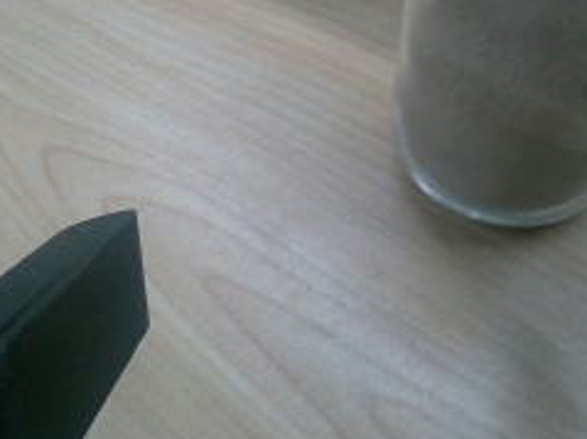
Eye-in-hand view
Out of the jar located at (534, 87) and point (264, 437), which one is the farther away? Tell me briefly.
=> Point (264, 437), by depth.
Give the depth of point (492, 126) relative to the camera. Round it. Answer in a sentence.
=> Point (492, 126) sits about 8 cm away.
Would point (352, 408) be more than 4.7 cm from the camera in this shot?
=> Yep.
Estimate the true distance between point (6, 199) and point (327, 84). Round it. Answer in a sentence.
=> The distance is about 8 cm.
What's the camera's distance to point (33, 3)? Round it. Answer in a sentence.
=> The camera is 16 cm from point (33, 3).
Tell me the distance from the viewpoint to point (327, 84). Round it. Answer in a sentence.
=> It's roughly 14 cm from the lens.
